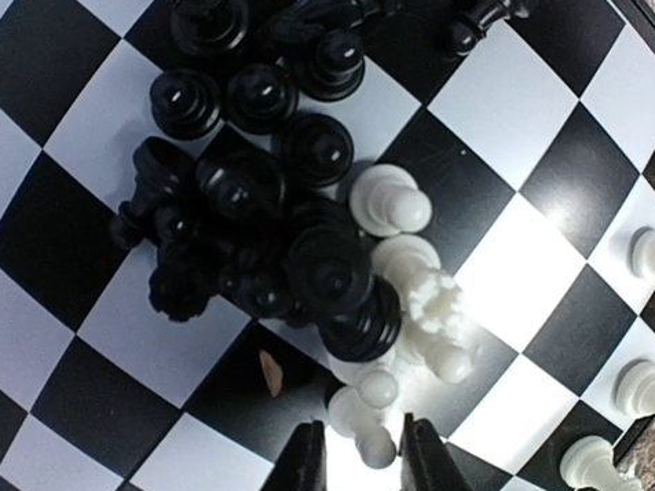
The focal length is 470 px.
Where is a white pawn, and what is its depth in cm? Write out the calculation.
Position in the image: (387, 202)
Endpoints: (349, 206), (423, 193)
Apparent span = √((423 - 349)² + (206 - 193)²) = 75 px
Actual span ≈ 1.6 cm
Distance from the camera = focal length · actual span / apparent span = 470 · 1.6 / 75 = 10.0 cm
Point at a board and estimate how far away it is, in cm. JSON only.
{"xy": [76, 405], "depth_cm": 9.9}
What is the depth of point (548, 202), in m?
0.12
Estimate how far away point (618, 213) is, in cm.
12.1
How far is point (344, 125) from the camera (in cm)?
10.1
